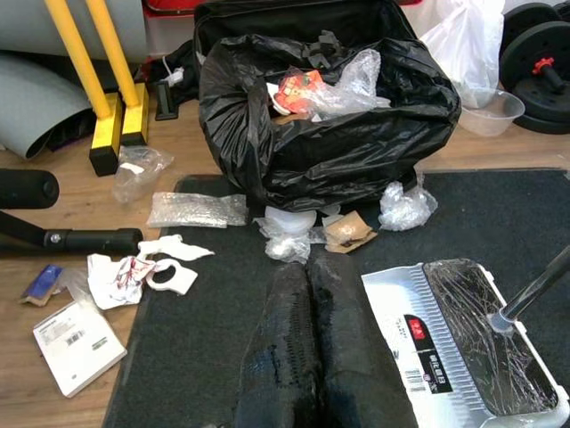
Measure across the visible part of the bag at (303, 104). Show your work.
Actual size: about 49.6 cm
Edges: (200, 108), (458, 100)
Apparent size = sqrt((458 - 200)^2 + (108 - 100)^2) = 258 px
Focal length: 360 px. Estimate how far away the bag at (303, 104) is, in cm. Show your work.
Distance = focal length * actual size / apparent size = 360 * 49.6 / 258 = 69.2 cm
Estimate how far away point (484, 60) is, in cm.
102.6
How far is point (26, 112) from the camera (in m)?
0.857
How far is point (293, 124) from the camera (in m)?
0.679
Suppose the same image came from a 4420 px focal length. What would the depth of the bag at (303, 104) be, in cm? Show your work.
Distance = focal length * actual size / apparent size = 4420 * 49.6 / 258 = 849.7 cm
